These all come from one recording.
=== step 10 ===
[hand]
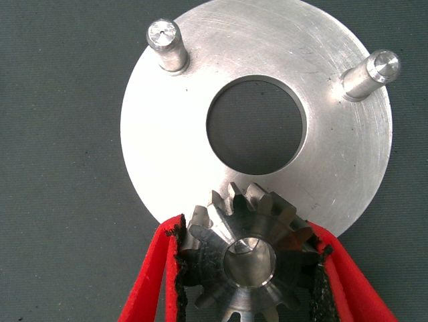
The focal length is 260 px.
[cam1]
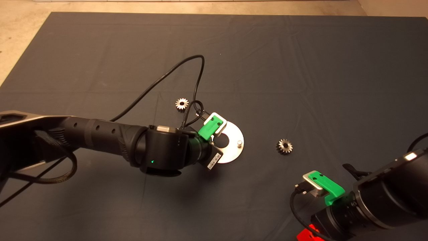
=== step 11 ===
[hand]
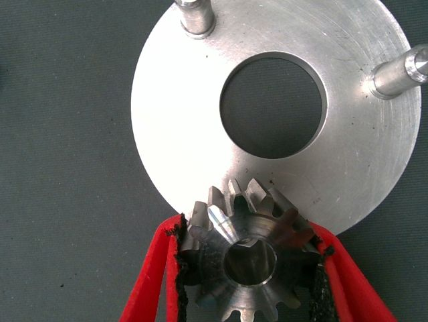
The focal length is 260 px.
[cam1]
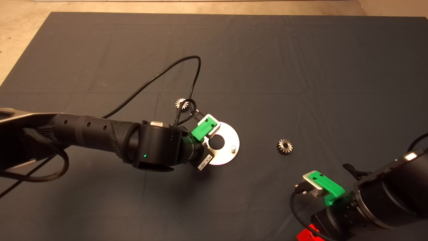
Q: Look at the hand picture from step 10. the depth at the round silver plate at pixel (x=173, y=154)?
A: It's 125 mm away.
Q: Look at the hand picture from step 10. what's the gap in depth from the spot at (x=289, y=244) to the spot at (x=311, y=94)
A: Around 50 mm deeper.
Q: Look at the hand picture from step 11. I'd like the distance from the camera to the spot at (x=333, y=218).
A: That's 120 mm.
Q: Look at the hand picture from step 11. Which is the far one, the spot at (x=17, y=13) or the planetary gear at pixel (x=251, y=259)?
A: That would be the spot at (x=17, y=13).
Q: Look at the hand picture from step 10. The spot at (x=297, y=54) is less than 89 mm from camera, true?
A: No
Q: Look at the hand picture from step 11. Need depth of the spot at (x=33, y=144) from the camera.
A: Looks like 132 mm.
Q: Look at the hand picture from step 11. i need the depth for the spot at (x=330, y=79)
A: Depth: 117 mm.
